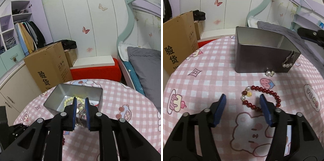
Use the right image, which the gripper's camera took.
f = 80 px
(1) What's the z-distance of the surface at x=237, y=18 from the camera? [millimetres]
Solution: 951 millimeters.
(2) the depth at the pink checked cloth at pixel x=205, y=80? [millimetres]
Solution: 137 millimeters.
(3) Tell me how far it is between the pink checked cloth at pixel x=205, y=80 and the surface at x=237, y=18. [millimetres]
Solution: 1306 millimeters.
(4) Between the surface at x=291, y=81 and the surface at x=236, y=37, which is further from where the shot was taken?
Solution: The surface at x=291, y=81.
